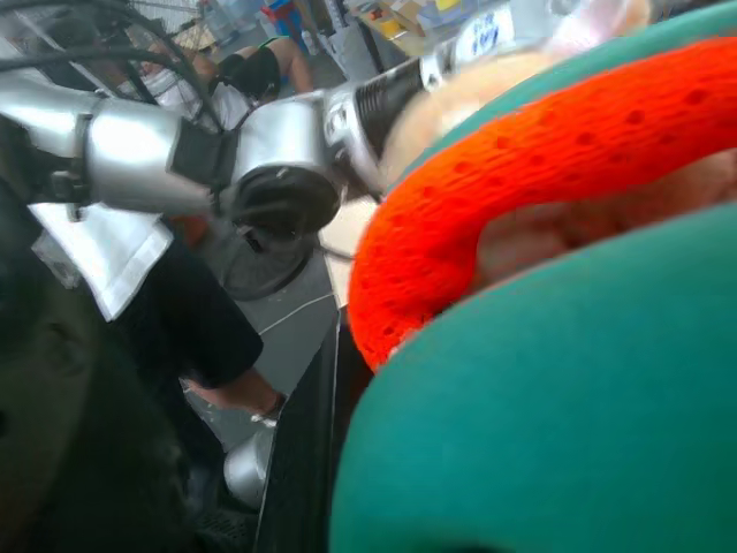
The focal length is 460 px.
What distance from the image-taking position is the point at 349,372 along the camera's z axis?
67 millimetres

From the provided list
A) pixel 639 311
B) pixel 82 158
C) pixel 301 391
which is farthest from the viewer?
pixel 82 158

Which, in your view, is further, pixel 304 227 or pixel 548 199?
pixel 304 227

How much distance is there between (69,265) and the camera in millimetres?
212

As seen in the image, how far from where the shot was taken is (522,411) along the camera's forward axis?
0.051 meters

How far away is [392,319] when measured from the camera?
0.214 feet

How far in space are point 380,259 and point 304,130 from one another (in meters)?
0.215

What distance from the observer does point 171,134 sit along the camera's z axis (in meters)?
0.260

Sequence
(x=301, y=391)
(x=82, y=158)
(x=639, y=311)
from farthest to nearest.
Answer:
(x=82, y=158), (x=301, y=391), (x=639, y=311)

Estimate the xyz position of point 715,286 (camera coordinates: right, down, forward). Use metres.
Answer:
(0.037, 0.001, 0.047)

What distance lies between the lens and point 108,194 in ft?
0.868

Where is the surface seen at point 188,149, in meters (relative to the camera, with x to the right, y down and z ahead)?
(-0.101, -0.074, 0.262)

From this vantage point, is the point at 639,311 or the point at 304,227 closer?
the point at 639,311

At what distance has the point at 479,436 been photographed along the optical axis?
0.052m

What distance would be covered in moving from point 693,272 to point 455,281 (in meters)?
0.027

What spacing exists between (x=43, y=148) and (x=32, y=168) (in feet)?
0.042

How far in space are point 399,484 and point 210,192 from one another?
0.242 m

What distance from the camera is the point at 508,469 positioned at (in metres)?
0.050

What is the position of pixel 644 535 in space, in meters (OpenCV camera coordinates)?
(0.029, 0.027, 0.047)

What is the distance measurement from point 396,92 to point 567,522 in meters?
0.235

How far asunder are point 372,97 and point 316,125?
0.118 feet

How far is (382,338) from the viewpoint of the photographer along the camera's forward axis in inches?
2.60

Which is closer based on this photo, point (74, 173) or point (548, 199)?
point (548, 199)
